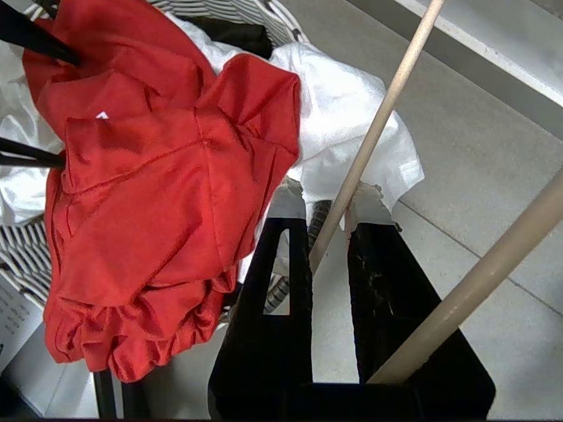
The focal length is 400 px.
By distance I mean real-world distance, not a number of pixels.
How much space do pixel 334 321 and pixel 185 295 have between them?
39.8 cm

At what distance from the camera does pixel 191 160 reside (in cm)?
27.4

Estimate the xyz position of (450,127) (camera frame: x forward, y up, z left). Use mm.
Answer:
(648, 137, -277)

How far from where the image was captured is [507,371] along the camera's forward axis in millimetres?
620

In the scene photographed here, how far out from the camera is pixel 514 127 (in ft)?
2.079

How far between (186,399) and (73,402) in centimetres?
25.5

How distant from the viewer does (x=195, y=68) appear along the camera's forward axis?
12.98 inches

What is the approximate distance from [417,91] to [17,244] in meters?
0.597

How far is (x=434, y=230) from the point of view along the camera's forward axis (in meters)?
0.653

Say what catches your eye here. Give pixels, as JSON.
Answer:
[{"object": "hanger", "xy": [381, 118]}]

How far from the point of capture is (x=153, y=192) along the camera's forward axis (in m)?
0.278

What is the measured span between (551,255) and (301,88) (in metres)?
0.544

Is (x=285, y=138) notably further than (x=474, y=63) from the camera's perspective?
No

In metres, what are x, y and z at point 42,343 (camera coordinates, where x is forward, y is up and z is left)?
(0.457, -0.150, 0.270)

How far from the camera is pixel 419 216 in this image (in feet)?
2.164

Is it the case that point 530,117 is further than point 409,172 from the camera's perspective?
Yes

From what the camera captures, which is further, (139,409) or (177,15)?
(139,409)

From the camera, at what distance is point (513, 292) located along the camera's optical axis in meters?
0.628
